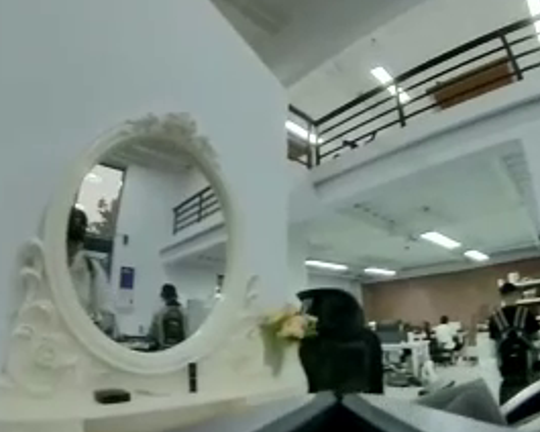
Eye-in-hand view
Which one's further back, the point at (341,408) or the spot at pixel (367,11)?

the spot at pixel (367,11)

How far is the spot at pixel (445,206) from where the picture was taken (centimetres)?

390.4 centimetres

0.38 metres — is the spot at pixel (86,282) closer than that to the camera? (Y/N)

N

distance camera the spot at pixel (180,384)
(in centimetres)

71.8 centimetres

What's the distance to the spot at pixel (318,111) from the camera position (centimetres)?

477.8 centimetres

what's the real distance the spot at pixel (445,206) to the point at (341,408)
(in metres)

4.544 metres

